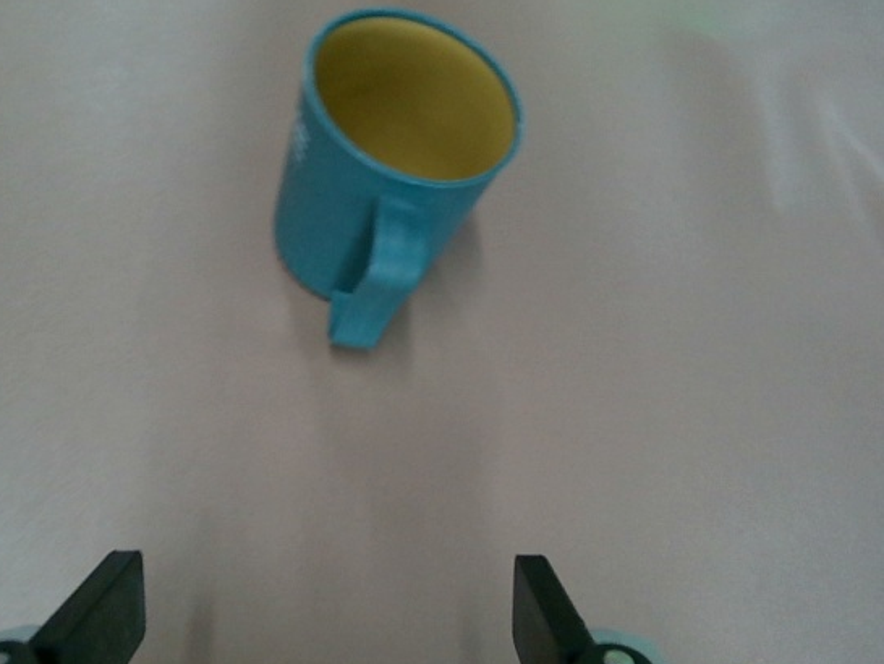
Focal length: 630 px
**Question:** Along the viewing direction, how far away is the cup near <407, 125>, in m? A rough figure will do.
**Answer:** 0.27 meters

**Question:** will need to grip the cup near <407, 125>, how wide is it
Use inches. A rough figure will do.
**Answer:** 3 inches

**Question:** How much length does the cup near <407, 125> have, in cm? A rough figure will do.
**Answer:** 11 centimeters

